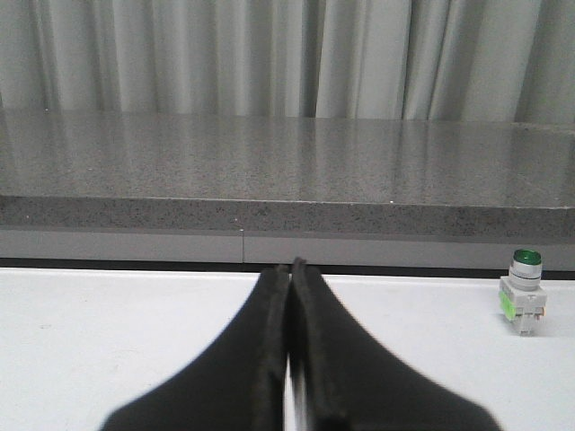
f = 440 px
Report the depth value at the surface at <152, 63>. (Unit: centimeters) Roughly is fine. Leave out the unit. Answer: 106
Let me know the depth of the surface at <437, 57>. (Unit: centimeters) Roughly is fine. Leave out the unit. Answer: 109
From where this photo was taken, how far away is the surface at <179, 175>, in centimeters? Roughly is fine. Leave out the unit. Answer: 58
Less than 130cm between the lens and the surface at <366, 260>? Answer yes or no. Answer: yes
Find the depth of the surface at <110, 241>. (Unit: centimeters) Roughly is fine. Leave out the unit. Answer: 52
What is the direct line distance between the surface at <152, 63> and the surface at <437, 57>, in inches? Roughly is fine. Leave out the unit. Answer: 27
